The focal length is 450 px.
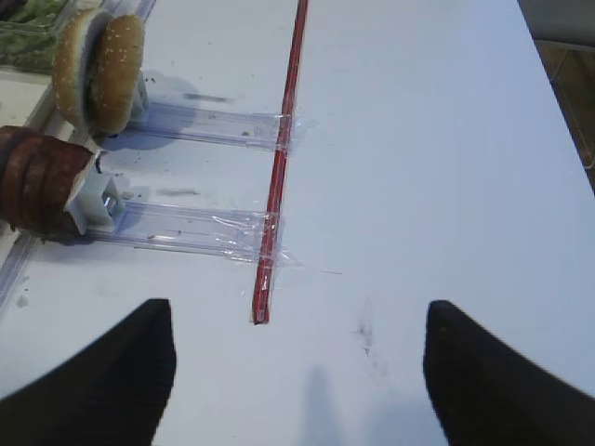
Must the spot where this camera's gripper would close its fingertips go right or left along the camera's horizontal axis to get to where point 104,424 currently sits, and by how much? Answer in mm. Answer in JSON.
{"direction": "left", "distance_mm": 35}

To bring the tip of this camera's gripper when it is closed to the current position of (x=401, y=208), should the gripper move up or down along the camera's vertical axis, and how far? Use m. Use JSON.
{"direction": "up", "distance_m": 0.033}

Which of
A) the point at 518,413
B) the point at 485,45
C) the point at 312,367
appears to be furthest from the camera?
the point at 485,45

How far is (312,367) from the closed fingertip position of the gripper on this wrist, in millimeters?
176

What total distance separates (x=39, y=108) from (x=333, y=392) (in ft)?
1.002

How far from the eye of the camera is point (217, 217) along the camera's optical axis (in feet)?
1.120

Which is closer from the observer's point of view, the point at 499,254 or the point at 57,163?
the point at 57,163

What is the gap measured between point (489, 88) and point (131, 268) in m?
0.376

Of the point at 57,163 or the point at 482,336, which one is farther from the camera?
the point at 57,163

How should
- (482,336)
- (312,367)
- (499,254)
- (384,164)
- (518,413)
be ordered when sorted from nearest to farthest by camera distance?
(518,413), (482,336), (312,367), (499,254), (384,164)

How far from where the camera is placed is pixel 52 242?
12.52 inches

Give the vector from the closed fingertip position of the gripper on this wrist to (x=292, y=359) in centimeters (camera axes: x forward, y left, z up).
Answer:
(16.5, 0.5, -6.1)

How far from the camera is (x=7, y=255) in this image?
0.310m

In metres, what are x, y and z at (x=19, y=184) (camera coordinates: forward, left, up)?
(0.275, 0.169, 0.015)

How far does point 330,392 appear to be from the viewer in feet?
0.901

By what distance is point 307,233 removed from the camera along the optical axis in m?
0.340

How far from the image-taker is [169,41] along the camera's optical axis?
0.462m

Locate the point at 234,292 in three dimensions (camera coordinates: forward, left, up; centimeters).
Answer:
(30.7, 4.4, -5.6)

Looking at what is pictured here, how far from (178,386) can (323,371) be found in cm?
8.7

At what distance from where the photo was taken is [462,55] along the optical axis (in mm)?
489

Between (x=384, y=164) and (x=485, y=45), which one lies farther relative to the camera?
(x=485, y=45)

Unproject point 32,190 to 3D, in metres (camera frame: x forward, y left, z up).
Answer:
(0.277, 0.162, 0.011)

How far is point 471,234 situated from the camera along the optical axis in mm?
351

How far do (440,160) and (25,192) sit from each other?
1.026 feet

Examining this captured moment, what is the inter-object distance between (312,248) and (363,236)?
0.135 ft

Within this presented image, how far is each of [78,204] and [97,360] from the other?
0.230 m

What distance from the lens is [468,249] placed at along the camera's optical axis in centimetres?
34.3
